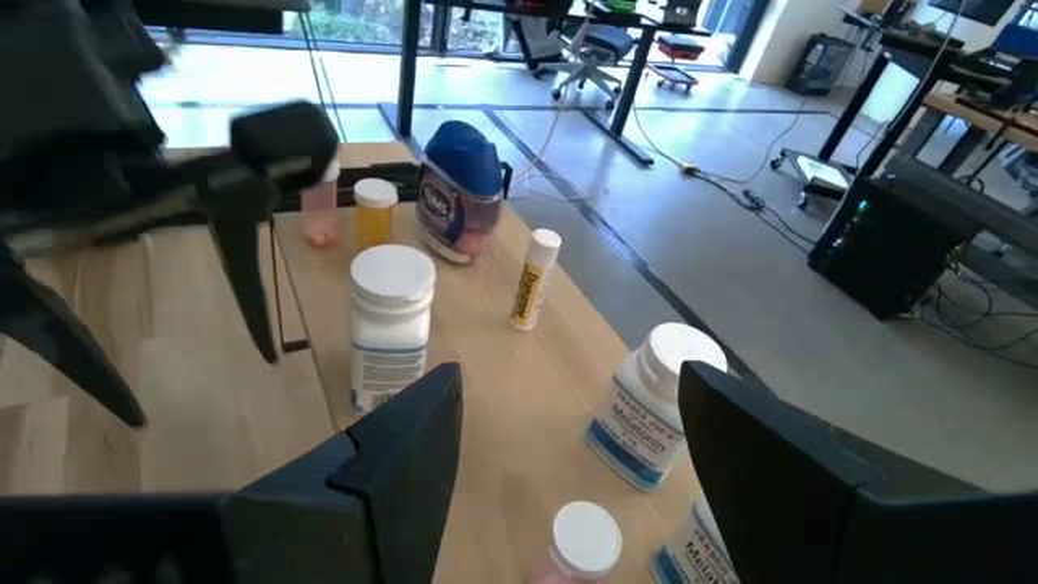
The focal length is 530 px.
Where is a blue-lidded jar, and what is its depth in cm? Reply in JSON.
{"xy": [459, 185], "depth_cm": 35.3}
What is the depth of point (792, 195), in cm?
318.7
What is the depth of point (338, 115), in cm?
268.5
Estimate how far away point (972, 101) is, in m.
2.283
